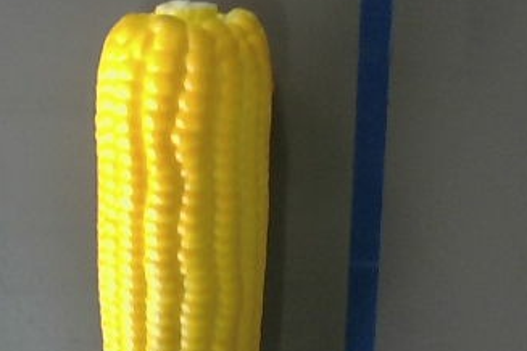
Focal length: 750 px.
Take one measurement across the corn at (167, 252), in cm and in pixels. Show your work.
True size ≈ 4.6 cm
Edges: (99, 250), (265, 256)
Apparent size = √((265 − 99)² + (256 − 250)²) = 166 px
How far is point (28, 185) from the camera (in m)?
0.240
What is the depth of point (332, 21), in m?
0.229
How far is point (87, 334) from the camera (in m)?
0.248
